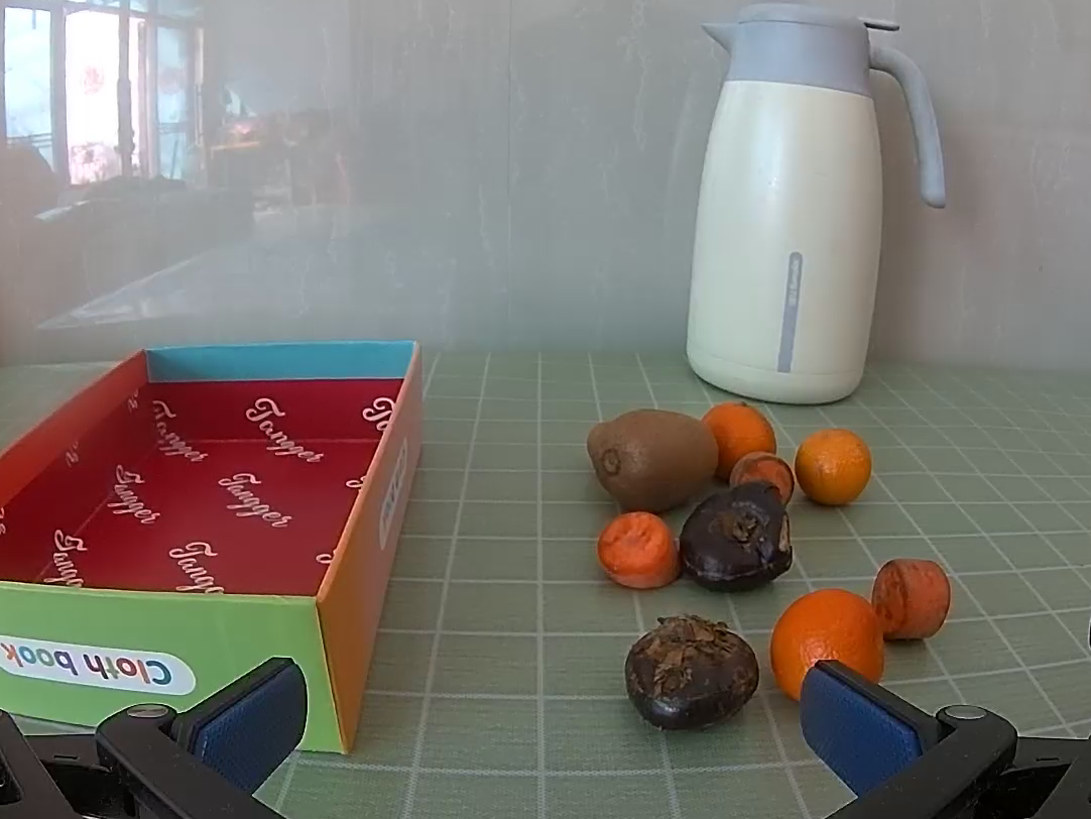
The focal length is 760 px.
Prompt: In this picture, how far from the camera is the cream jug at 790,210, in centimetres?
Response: 43.5 centimetres.

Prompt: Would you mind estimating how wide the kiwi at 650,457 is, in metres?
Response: 0.060 metres.

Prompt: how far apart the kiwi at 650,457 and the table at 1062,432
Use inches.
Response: 14.0 inches.

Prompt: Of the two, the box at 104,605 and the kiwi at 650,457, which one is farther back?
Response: The kiwi.

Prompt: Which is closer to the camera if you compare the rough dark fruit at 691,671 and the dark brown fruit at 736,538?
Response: The rough dark fruit.

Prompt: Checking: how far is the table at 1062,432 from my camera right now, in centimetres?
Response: 46.4 centimetres.

